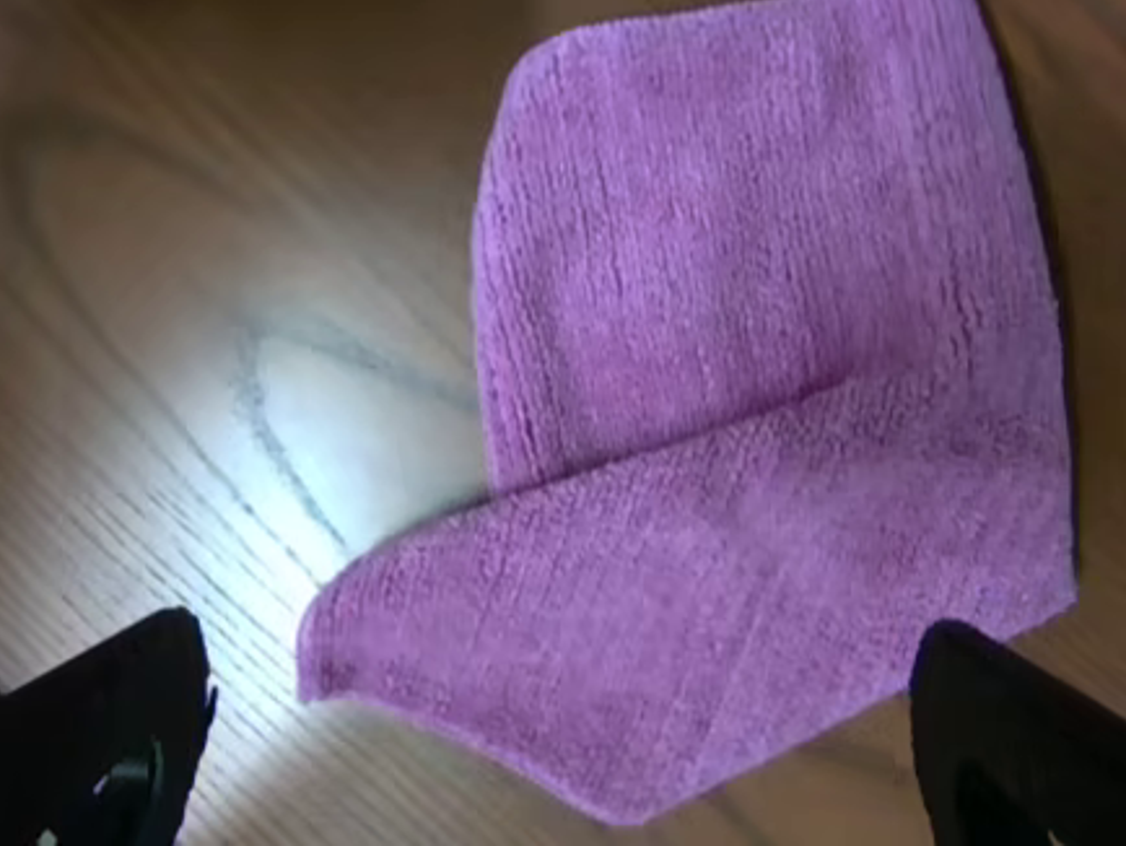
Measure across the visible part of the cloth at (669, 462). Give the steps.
Actual size ≈ 23.1 cm
Opposite edges: (579, 29), (735, 773)
Size in the image = √((735 - 579)² + (773 - 29)²) = 760 px
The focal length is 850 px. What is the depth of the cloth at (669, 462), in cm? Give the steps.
Distance from the camera = focal length · actual size / size in the image = 850 · 23.1 / 760 = 25.8 cm
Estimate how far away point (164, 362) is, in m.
0.29
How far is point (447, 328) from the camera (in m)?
0.28
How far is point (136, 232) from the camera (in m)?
0.29
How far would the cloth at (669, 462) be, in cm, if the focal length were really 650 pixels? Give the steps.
Distance from the camera = focal length · actual size / size in the image = 650 · 23.1 / 760 = 19.8 cm
